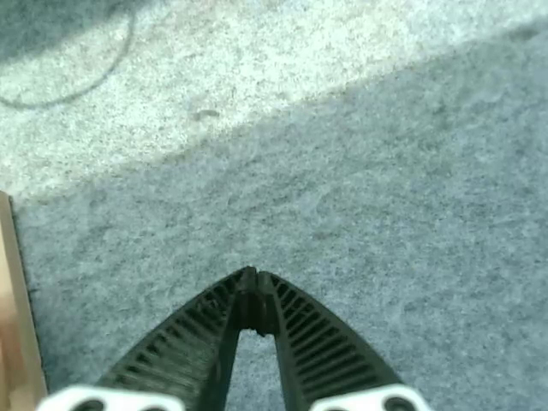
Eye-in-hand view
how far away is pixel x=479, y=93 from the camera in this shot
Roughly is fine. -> around 174 millimetres
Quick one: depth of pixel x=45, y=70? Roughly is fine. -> around 204 millimetres
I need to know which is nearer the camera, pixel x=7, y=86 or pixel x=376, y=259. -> pixel x=376, y=259
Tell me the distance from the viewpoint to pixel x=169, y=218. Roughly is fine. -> around 175 millimetres
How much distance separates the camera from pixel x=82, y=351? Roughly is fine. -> around 164 millimetres
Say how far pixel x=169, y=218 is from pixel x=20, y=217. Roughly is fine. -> around 74 millimetres
